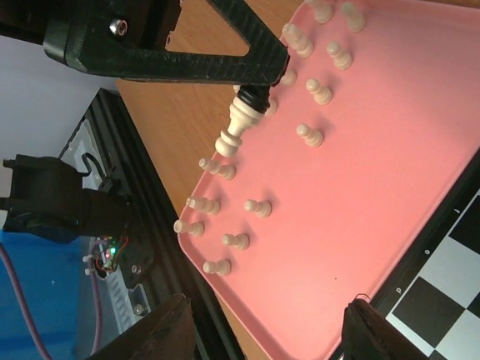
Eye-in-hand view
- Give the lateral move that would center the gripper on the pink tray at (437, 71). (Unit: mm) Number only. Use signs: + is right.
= 125
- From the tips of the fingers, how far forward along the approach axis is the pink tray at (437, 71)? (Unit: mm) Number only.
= 195
